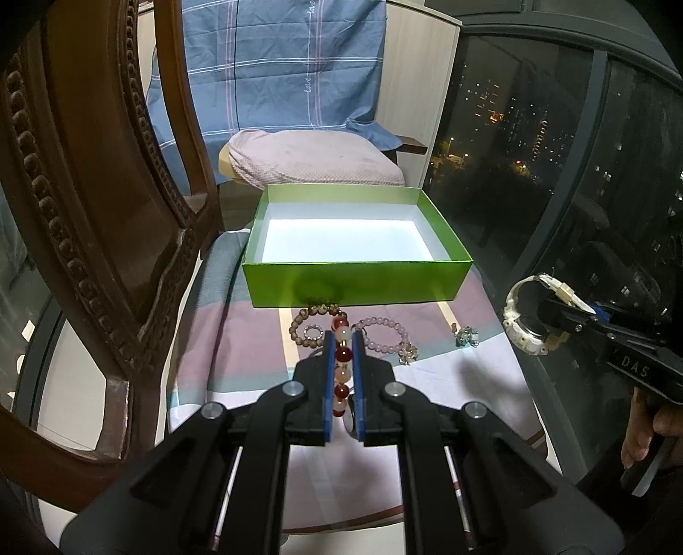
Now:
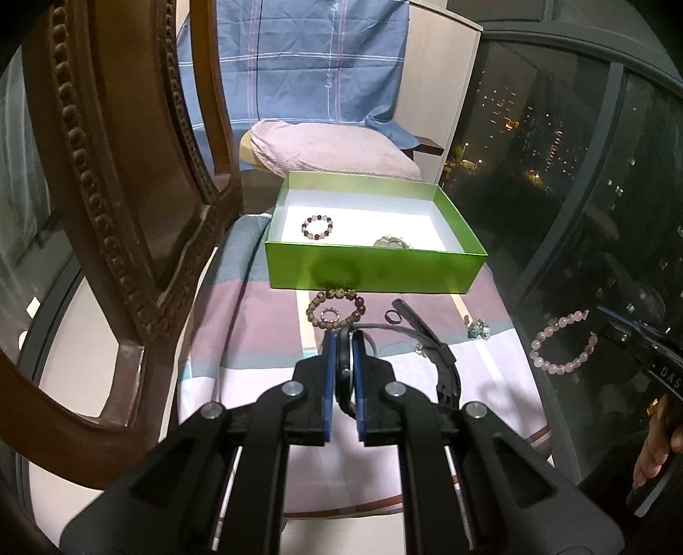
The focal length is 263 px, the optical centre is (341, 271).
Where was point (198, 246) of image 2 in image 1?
[176, 273]
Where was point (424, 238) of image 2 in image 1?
[408, 246]
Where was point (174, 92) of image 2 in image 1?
[140, 119]
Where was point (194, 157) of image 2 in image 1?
[166, 182]
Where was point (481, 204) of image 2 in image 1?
[468, 201]
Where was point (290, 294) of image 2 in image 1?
[272, 313]
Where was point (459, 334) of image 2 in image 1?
[446, 343]
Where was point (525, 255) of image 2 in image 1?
[515, 249]
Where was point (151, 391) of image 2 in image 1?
[140, 423]
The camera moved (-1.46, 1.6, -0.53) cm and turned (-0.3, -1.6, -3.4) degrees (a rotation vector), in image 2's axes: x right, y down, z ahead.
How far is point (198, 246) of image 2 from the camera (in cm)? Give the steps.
Same point in image 1: (176, 273)
Lens distortion: too large to triangulate
Depth ≈ 23.1 cm
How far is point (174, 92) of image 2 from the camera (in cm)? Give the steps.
Same point in image 1: (140, 119)
Lens distortion: too large to triangulate
Depth ≈ 16.1 cm
